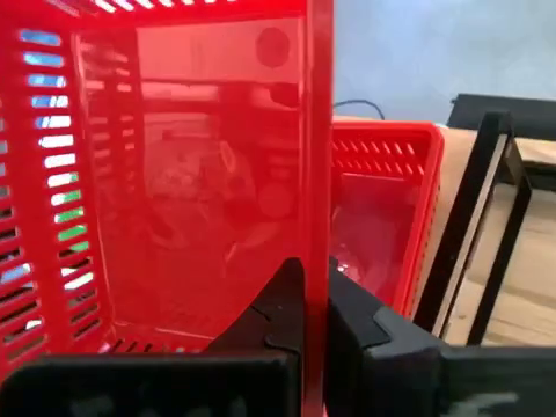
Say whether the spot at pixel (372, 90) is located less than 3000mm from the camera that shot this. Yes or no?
Yes.
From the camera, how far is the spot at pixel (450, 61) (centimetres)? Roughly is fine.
124
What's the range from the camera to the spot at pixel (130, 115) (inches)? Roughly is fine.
7
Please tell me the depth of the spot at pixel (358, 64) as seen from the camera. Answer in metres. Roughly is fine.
1.45
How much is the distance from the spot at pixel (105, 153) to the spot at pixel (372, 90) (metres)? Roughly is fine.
1.34
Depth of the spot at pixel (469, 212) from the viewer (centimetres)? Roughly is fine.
20
